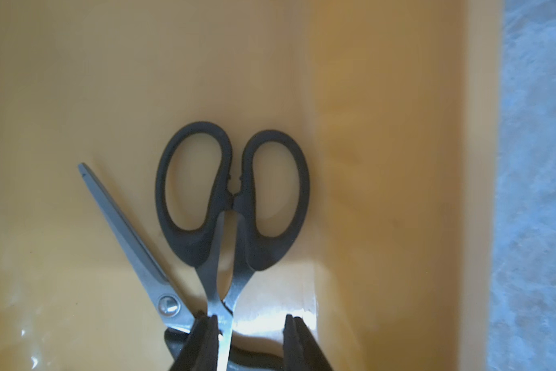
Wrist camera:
What horizontal-and-vertical displacement aligns the gripper with the long scissors at (259,250)? To center the long scissors at (259,250) on the tool axis, the gripper moves 0.2 centimetres to the right and 1.3 centimetres up.
Along the viewing direction, how far away is the long scissors at (259,250)? Relative to the camera, the long scissors at (259,250) sits at a depth of 10.8 centimetres.
